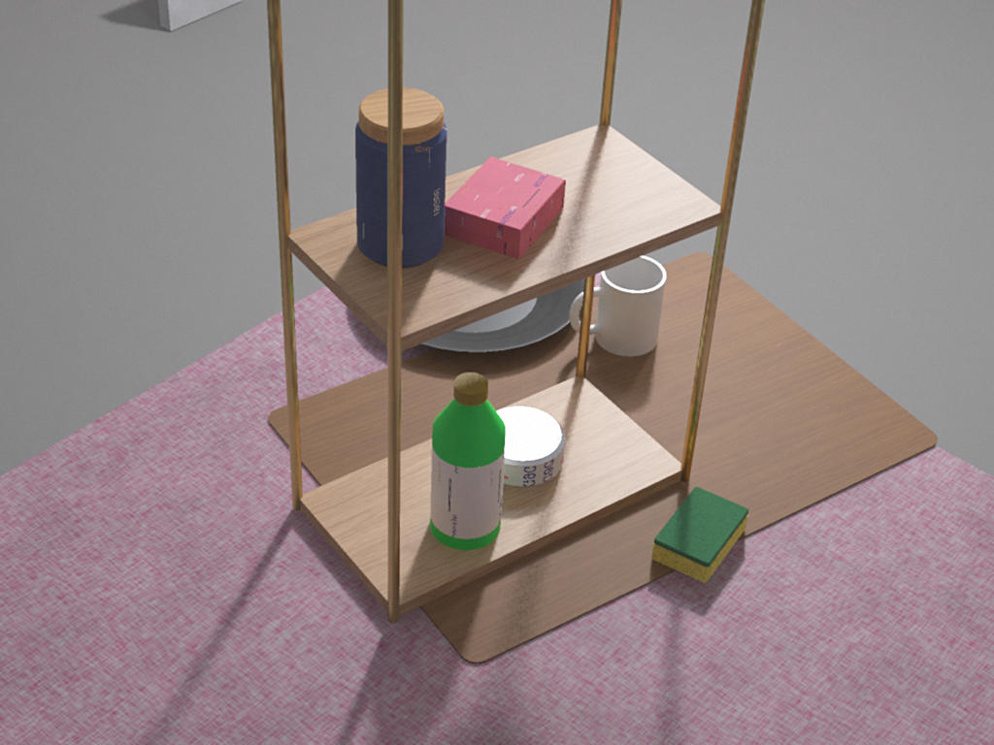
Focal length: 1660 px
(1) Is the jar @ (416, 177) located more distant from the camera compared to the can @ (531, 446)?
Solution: nope
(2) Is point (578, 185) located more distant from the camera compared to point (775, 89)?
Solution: nope
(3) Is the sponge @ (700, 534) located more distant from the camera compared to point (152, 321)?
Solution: nope
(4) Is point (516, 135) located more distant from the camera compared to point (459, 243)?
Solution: yep
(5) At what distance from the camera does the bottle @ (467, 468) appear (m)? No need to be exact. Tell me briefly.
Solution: 1.5 m.
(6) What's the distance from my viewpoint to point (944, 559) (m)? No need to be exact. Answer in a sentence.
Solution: That's 1.6 m.
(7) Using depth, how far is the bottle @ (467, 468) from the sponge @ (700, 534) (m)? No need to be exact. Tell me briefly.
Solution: Somewhere around 0.2 m.
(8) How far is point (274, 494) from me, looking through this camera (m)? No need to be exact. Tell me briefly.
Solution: Looks like 1.6 m.
